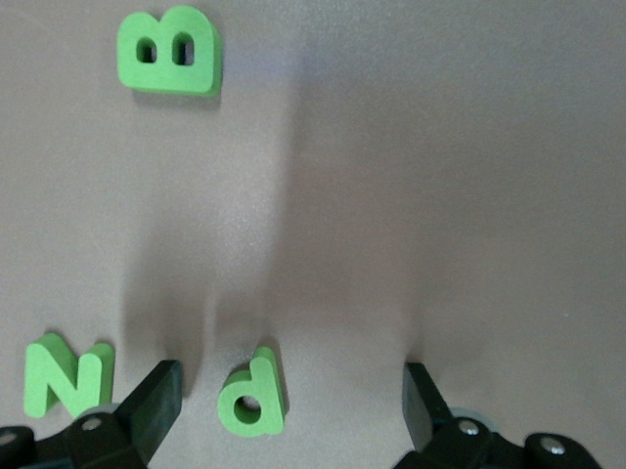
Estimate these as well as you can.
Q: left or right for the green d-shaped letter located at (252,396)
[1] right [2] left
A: 2
